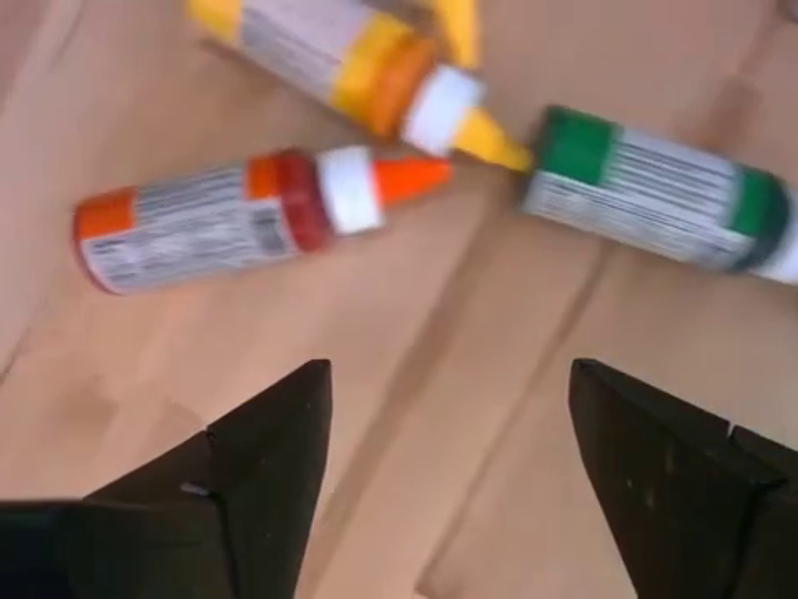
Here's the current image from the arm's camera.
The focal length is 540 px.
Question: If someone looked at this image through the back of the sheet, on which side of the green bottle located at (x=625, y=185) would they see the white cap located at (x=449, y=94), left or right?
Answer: right

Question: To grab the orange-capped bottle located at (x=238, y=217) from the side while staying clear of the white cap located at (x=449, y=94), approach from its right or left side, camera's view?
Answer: left

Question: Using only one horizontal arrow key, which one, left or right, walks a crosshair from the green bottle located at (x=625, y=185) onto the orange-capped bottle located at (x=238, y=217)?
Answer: left

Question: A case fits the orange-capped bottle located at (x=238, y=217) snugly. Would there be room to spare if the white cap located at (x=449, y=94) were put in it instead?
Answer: yes

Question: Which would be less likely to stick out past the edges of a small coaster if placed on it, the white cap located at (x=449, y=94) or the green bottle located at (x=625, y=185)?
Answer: the white cap

